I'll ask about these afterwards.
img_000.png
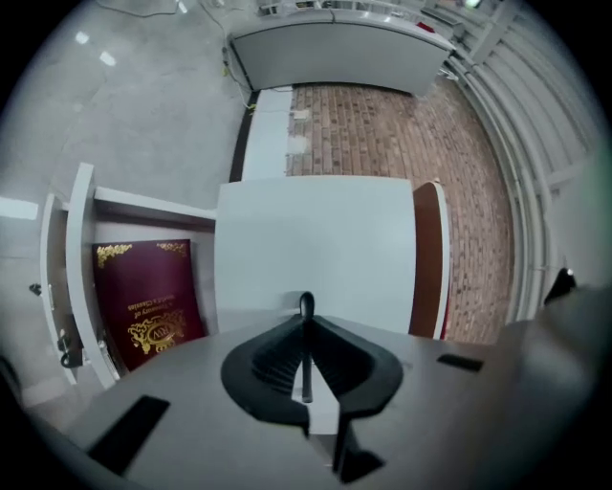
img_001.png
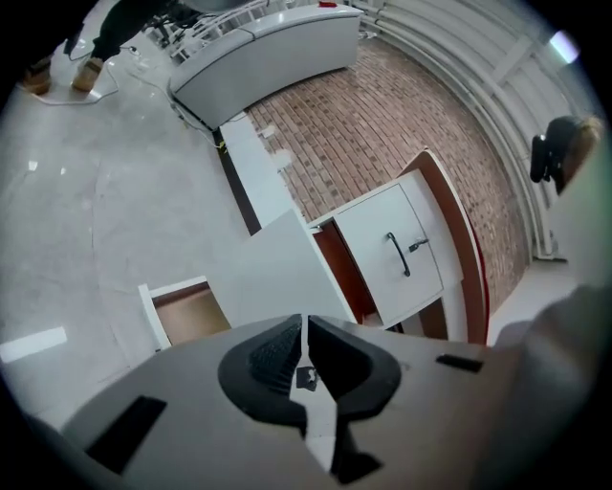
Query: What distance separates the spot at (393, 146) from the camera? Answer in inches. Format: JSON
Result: {"result_in": 31.8}
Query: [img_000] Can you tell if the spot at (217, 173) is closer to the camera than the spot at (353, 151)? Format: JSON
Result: {"result": true}
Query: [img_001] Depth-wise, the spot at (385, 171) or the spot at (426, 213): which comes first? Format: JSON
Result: {"result": "spot at (426, 213)"}
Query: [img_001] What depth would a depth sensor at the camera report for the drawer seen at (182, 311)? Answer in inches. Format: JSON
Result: {"result_in": 9.5}
